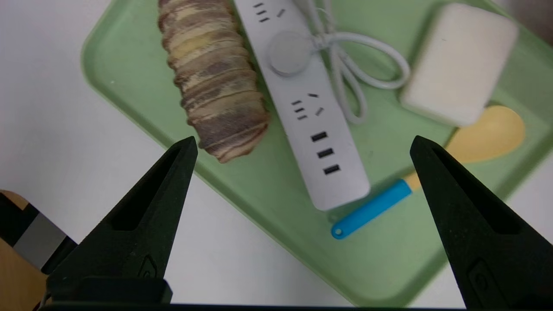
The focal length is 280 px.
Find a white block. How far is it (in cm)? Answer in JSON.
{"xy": [471, 38], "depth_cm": 21.1}
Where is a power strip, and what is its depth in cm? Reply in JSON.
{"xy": [302, 94], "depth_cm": 22.3}
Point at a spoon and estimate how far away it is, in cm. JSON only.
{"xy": [484, 141], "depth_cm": 23.3}
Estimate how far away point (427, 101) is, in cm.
21.9
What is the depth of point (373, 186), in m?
0.252
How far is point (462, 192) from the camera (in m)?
0.081
